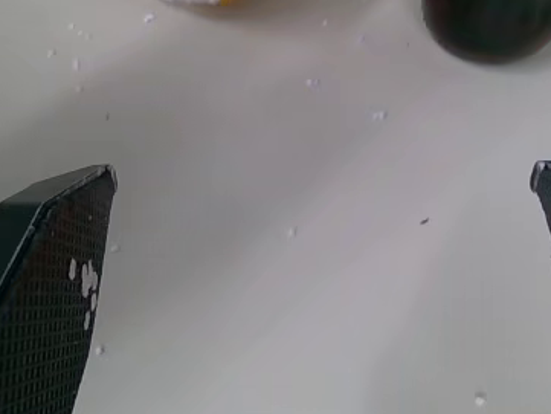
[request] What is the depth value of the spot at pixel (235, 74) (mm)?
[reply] Roughly 250 mm from the viewpoint.
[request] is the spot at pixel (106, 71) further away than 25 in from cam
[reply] nope
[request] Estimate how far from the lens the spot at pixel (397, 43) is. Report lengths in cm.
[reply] 25.6 cm from the camera.
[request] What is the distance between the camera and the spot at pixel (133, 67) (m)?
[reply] About 0.251 m from the camera.
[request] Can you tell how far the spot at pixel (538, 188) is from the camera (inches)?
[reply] 4.0 in or so.
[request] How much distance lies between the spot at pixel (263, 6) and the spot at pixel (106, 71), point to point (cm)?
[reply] Best guess: 7.6 cm.
